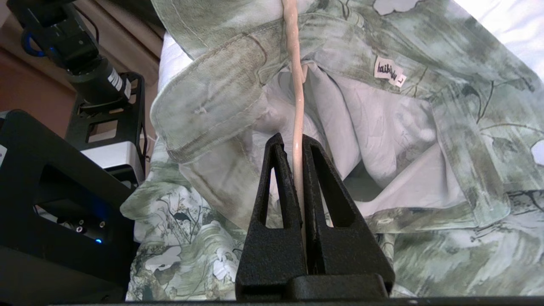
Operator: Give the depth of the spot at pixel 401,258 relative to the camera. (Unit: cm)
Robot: The camera is separated from the spot at pixel 401,258 by 25.0 cm.
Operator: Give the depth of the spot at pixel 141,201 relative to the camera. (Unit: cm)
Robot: The camera is separated from the spot at pixel 141,201 by 38.5 cm.
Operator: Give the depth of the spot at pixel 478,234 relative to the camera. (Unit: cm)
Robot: The camera is separated from the spot at pixel 478,234 by 20.5 cm.
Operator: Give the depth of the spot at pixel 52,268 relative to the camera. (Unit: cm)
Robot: The camera is separated from the spot at pixel 52,268 by 28.6 cm.
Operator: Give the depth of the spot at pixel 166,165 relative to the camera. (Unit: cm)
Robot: The camera is separated from the spot at pixel 166,165 by 38.8 cm.
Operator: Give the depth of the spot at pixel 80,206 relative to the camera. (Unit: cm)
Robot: The camera is separated from the spot at pixel 80,206 by 39.1 cm.
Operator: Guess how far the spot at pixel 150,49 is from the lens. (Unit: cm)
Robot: The range from the camera to the spot at pixel 150,49 is 147.3 cm.
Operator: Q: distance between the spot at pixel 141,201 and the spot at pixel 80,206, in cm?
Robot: A straight line from the spot at pixel 141,201 to the spot at pixel 80,206 would be 9.2 cm long.
